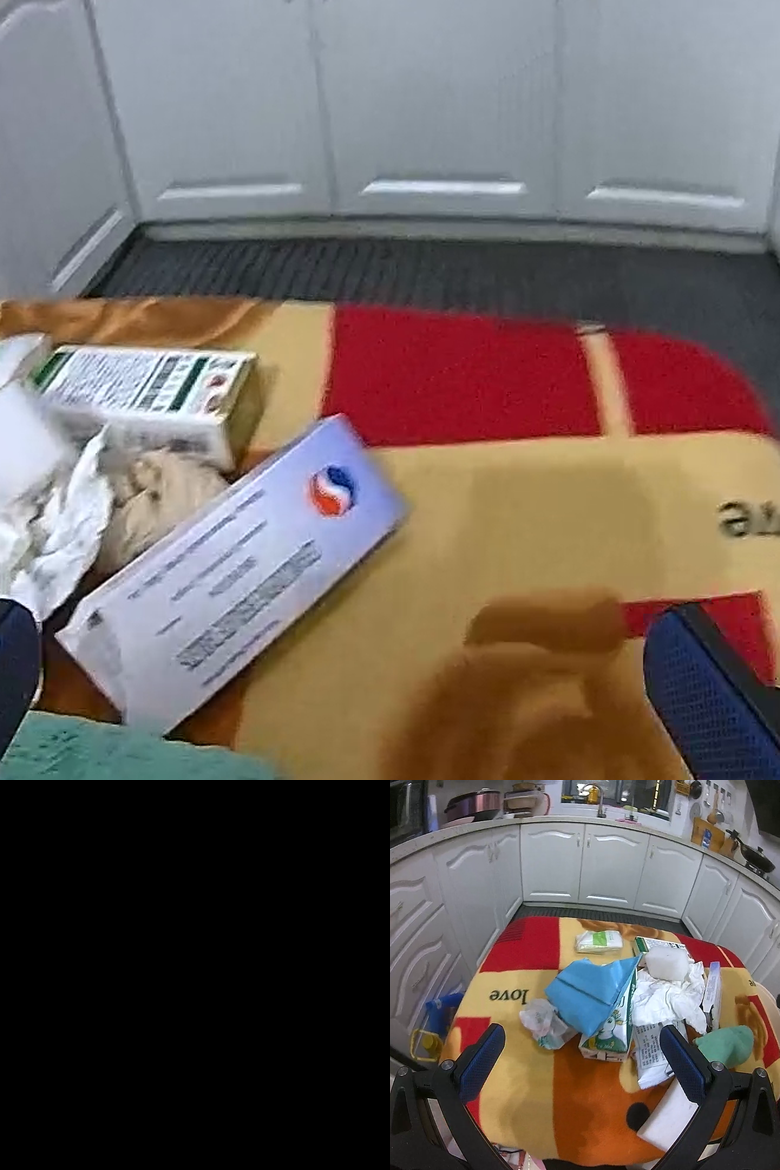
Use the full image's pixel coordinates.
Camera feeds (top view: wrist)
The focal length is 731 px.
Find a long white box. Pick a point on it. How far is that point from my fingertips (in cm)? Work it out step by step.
Where the fingertips would meet: pixel (333, 605), depth: about 12.9 cm
Long white box: pixel (241, 570), depth: about 23.5 cm
Forward = object depth - fingertip depth = 23.5 - 12.9 = 10.6 cm
Right of the fingertips: about -3.0 cm
Down from the fingertips: about 1.8 cm
Distance = sqrt(forward^2 + right^2 + down^2) = sqrt(10.6^2 + (-3.0)^2 + 1.8^2) = 11.2 cm
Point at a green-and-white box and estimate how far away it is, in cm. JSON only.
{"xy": [158, 393], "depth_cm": 30.6}
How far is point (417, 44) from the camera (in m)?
1.232
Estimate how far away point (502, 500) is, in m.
0.277
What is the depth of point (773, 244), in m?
1.286
